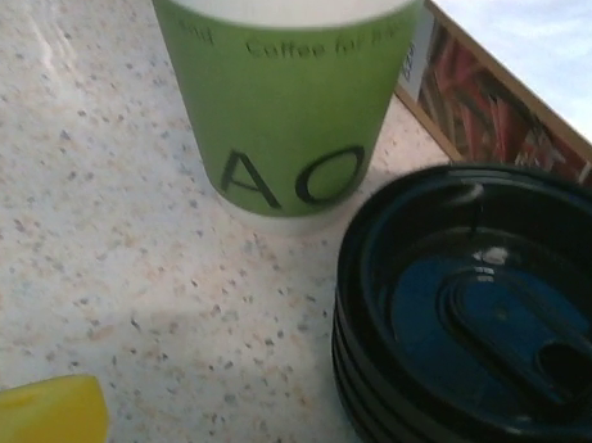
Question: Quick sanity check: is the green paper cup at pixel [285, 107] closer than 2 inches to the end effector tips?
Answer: no

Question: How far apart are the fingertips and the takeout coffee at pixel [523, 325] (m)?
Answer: 0.06 metres

